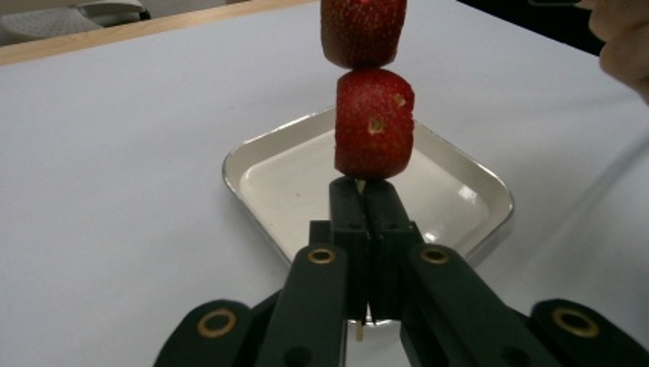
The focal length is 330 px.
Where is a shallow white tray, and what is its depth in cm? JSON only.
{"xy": [280, 172], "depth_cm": 23.7}
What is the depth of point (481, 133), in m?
0.289
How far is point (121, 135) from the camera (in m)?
0.256
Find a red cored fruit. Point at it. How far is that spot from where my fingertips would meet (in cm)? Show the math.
Where the fingertips would meet: at (353, 205), depth ~ 11.4 cm
Red cored fruit: at (375, 98), depth ~ 8.5 cm
Ahead = object depth - fingertip depth = 8.5 - 11.4 = -2.9 cm
Right of the fingertips ~ 0.3 cm
Down from the fingertips ~ -2.9 cm
Total distance = sqrt(ahead**2 + right**2 + down**2) = sqrt((-2.9)**2 + 0.3**2 + (-2.9)**2) = 4.1 cm
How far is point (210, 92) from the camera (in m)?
0.303
